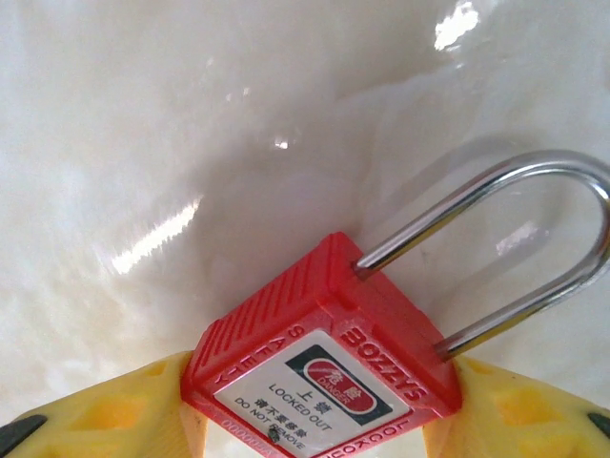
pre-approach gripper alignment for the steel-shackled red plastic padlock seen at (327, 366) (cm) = right by 0 / up by 2
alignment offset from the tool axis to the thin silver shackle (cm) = right by 5 / up by 5
